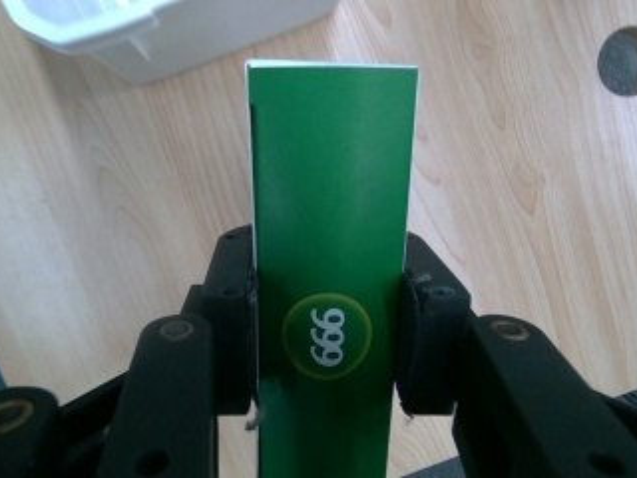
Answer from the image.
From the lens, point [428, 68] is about 31.5 cm away.
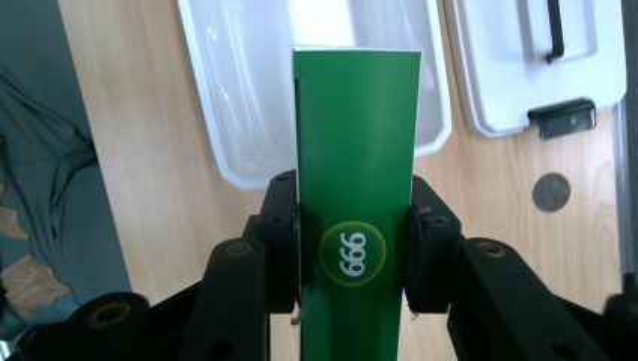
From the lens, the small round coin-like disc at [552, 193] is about 40.0 cm away.
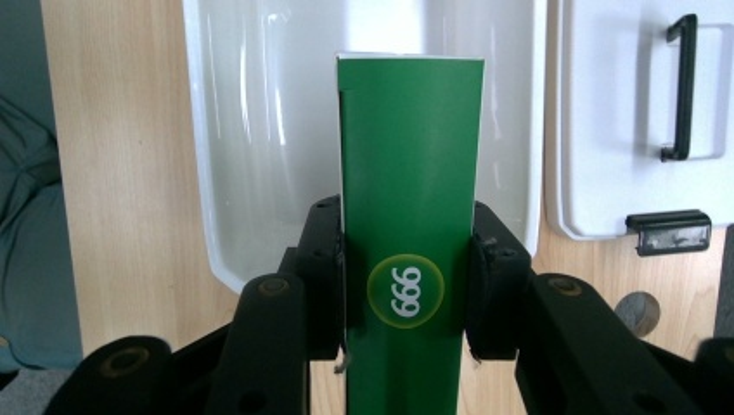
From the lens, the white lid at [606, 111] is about 30.3 cm away.
